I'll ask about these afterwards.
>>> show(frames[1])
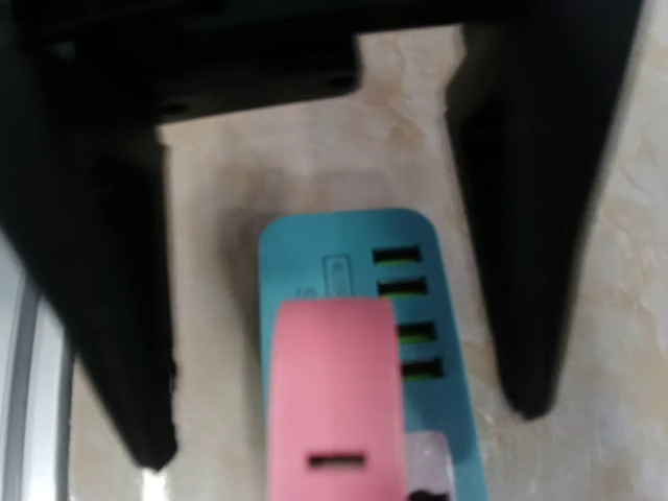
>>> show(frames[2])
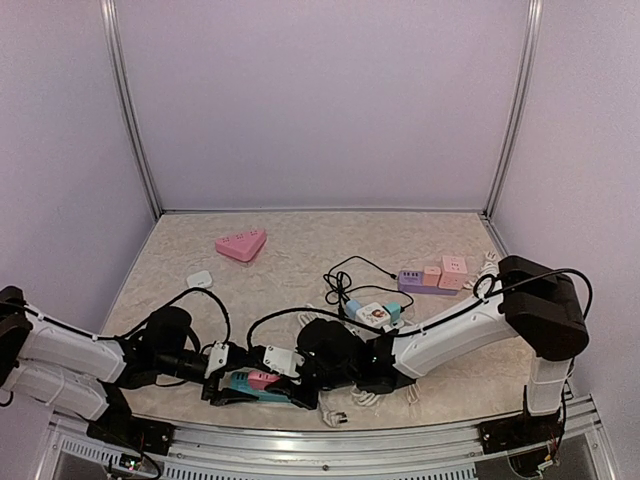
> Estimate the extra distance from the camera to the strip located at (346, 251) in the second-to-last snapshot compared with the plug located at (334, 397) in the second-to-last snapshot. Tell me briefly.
I'd say 7 centimetres.
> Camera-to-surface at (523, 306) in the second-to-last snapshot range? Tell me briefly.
About 8 centimetres from the camera.
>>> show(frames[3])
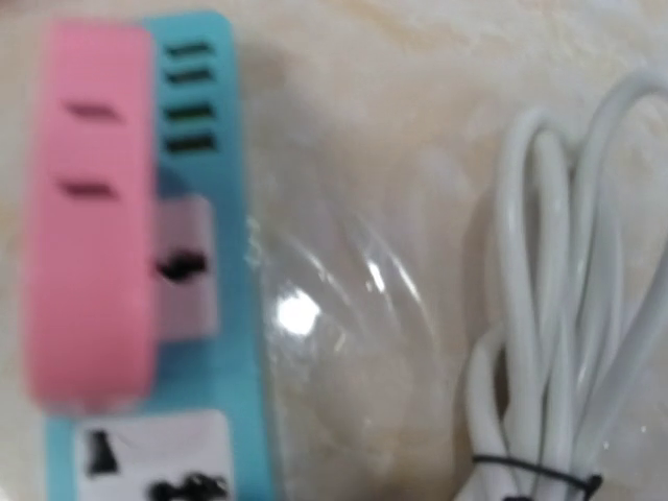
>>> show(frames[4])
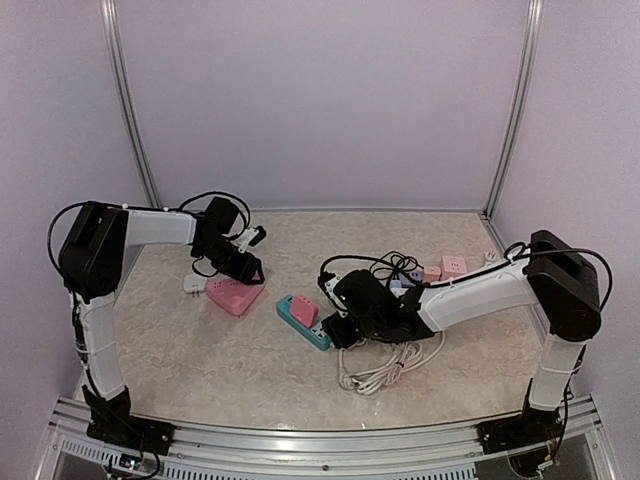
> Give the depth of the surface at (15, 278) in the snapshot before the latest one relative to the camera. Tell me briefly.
Close to 14 centimetres.
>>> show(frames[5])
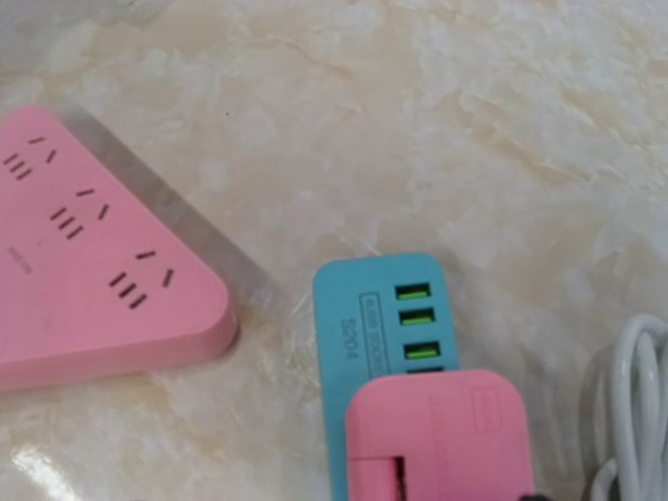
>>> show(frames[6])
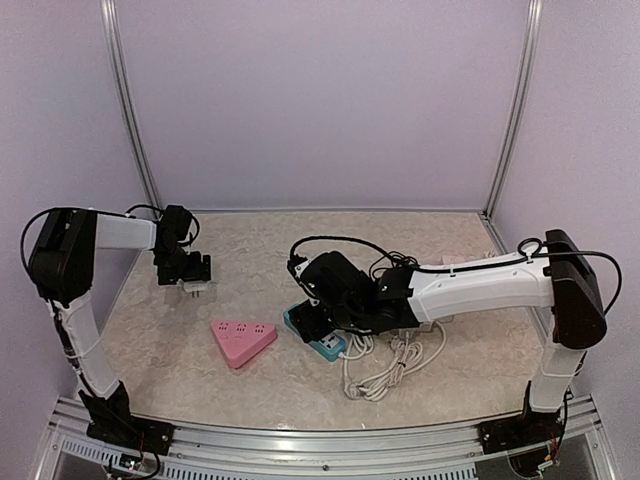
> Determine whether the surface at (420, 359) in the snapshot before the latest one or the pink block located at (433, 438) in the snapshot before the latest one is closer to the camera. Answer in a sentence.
The pink block located at (433, 438) in the snapshot before the latest one is nearer the lens.
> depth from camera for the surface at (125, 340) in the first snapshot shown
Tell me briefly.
I'd estimate 8 centimetres.
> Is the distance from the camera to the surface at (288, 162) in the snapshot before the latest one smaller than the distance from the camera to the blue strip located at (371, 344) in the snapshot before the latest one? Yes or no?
no
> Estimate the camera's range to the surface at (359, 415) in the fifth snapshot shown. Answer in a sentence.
The surface at (359, 415) in the fifth snapshot shown sits about 16 centimetres away.
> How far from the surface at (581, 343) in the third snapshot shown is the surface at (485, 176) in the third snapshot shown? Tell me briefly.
~6 centimetres
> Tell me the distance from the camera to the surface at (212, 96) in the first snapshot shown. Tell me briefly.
Close to 11 centimetres.
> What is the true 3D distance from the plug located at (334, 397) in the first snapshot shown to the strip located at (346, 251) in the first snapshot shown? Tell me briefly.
roughly 8 centimetres
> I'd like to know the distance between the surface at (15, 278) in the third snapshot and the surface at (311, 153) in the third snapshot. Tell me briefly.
~10 centimetres
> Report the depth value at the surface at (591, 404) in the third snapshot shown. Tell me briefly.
It's 12 centimetres away.
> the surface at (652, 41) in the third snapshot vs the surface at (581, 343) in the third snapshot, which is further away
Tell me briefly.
The surface at (652, 41) in the third snapshot is farther.
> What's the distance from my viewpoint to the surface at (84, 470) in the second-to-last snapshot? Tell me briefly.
20 centimetres, roughly.
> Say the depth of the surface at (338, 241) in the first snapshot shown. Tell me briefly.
About 14 centimetres.
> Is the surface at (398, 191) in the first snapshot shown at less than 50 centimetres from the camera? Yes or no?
yes
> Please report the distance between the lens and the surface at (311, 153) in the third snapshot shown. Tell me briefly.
Its depth is about 16 centimetres.
